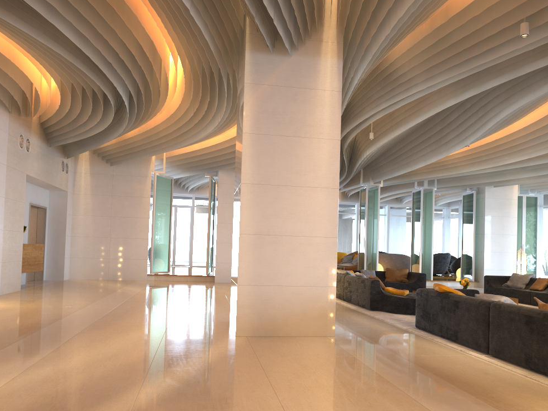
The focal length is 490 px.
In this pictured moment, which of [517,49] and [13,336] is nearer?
[13,336]

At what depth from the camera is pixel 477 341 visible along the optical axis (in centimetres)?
528

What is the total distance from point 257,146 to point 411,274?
28.0 ft

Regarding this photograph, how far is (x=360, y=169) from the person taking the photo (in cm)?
1690

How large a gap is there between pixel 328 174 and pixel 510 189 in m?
13.3

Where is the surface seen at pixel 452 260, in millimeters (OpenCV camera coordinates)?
(8567, 2619, 23256)

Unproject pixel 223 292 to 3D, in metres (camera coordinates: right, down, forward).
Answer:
(-1.23, 2.11, 11.84)

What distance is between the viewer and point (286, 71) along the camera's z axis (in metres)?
6.31

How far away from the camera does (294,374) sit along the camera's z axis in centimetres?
416

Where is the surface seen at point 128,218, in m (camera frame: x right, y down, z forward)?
(-4.51, 0.41, 15.46)

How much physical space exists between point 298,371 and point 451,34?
183 inches

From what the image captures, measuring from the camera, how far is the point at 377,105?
850 cm

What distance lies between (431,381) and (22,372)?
3.37 meters

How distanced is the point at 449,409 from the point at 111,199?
1373 centimetres

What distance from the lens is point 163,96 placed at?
1024cm

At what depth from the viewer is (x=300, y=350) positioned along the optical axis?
17.0 ft

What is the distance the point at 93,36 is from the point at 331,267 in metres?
4.17

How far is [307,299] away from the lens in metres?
6.10

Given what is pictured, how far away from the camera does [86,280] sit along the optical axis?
14.8m

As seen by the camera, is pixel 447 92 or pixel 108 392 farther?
pixel 447 92

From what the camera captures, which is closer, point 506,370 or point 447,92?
point 506,370

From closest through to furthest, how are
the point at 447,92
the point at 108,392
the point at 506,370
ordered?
the point at 108,392 → the point at 506,370 → the point at 447,92

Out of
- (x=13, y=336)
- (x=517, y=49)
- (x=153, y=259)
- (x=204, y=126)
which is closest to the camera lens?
(x=13, y=336)
